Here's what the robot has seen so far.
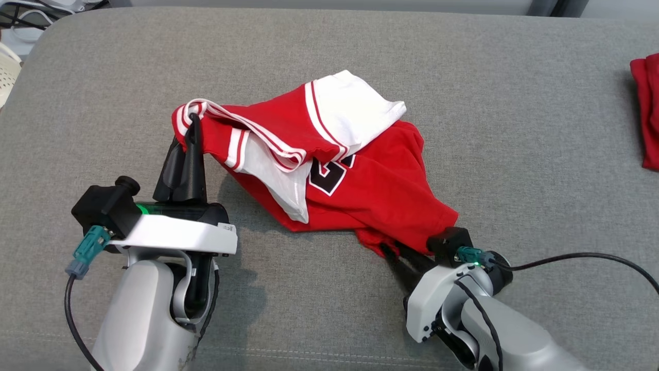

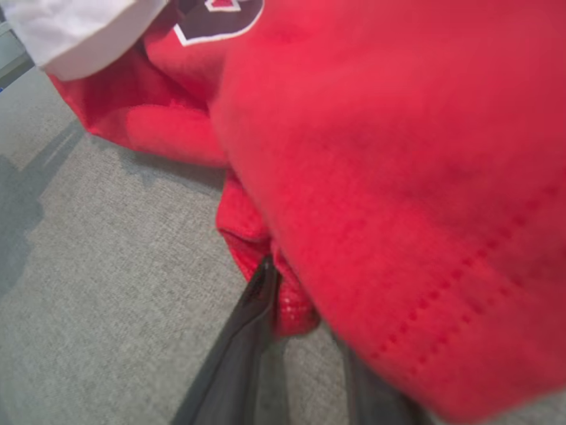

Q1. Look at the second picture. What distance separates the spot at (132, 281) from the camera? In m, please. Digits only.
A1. 0.119

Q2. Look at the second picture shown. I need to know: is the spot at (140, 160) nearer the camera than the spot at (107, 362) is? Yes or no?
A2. No

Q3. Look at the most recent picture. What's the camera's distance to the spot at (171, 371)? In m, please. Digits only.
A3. 0.093

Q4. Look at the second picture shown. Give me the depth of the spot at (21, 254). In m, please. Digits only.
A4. 0.165

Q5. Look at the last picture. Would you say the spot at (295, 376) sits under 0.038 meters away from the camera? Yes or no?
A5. No

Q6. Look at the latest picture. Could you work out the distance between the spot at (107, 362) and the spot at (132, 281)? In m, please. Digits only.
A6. 0.030

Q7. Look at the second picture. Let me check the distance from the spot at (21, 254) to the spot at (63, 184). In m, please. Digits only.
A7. 0.046

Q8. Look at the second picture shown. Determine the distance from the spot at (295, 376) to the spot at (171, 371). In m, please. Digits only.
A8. 0.044

